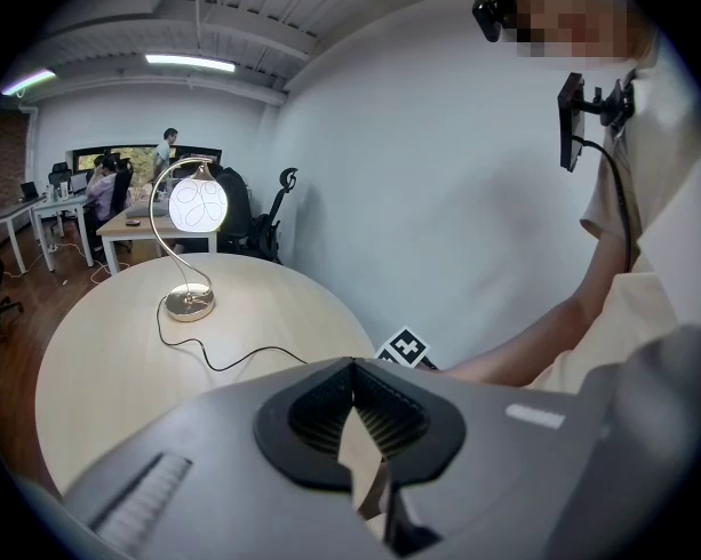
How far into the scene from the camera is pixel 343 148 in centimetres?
101.6

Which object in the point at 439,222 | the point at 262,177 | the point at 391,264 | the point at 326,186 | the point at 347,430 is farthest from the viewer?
the point at 262,177

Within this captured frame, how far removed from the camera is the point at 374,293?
0.935 metres

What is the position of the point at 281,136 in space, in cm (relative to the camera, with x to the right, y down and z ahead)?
(-91.4, -191.7, 181.8)

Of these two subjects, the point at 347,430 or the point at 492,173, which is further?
the point at 492,173

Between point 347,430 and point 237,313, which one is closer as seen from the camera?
point 347,430

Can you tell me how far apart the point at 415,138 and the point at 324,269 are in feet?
3.264

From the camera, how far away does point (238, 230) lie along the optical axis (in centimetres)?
116.8

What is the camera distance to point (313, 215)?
133.3 cm

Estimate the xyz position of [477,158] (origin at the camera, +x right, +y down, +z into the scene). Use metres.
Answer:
(0.481, -0.459, 0.485)

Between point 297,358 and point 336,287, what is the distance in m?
0.778

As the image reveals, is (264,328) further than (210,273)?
No

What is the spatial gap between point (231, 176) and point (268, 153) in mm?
1644

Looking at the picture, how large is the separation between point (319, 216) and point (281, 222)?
0.831m

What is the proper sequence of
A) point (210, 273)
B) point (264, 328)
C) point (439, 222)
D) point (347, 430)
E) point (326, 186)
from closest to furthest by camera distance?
1. point (347, 430)
2. point (264, 328)
3. point (210, 273)
4. point (439, 222)
5. point (326, 186)

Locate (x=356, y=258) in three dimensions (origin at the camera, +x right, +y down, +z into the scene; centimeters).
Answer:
(3.4, -12.6, 101.9)

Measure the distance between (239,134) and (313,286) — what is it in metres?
3.427

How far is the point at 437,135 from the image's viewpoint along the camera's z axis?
577 millimetres

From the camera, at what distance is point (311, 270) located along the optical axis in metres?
1.413

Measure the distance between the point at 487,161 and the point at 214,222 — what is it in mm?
878

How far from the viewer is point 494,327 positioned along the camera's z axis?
512 mm

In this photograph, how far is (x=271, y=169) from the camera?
2.065m

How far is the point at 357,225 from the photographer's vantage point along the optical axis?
0.990m
